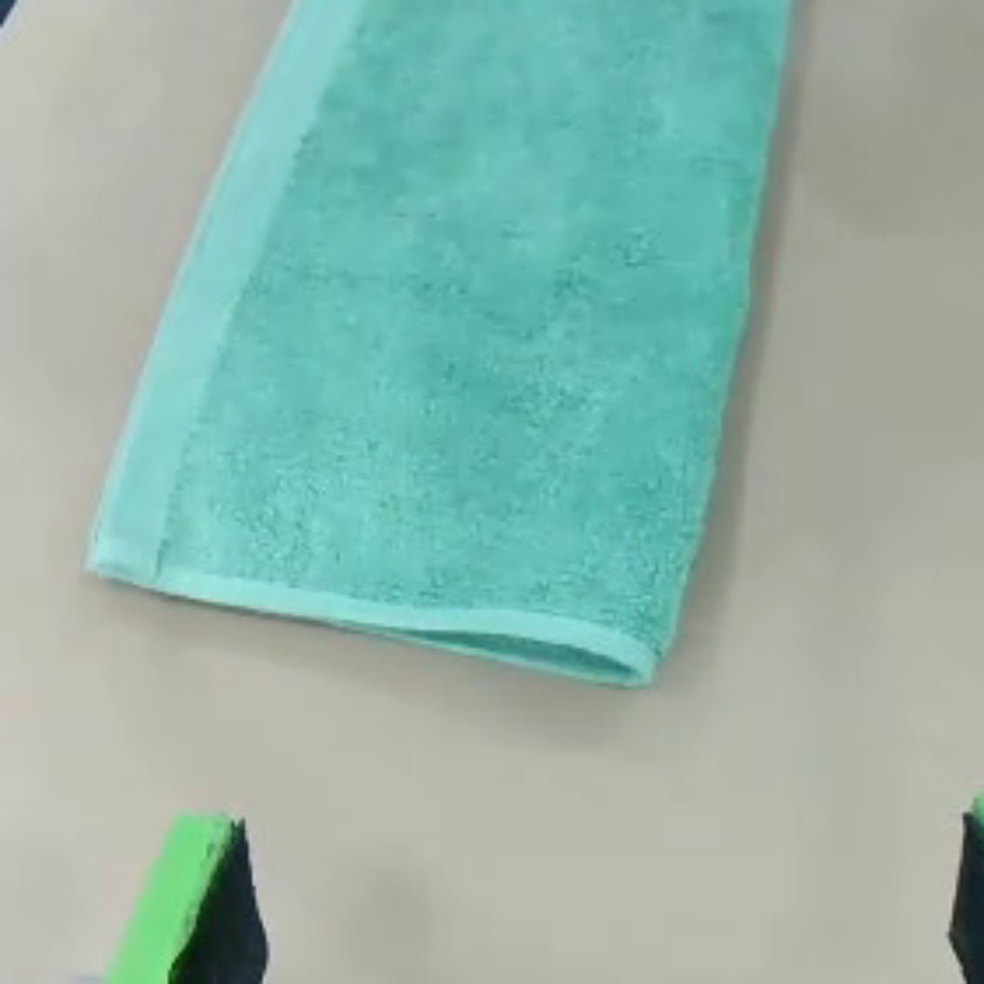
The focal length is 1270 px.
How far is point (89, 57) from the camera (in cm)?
43.1
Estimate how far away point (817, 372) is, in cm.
38.6
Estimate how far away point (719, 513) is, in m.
0.367
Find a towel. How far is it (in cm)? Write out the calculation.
Location: (474, 295)
Endpoints: (225, 163), (750, 269)
Span in the image = sqrt((750 - 225)^2 + (269 - 163)^2) = 536 px
Real span: about 17.9 cm
Distance from the camera = focal length * real span / span in the image = 1270 * 17.9 / 536 = 42.4 cm
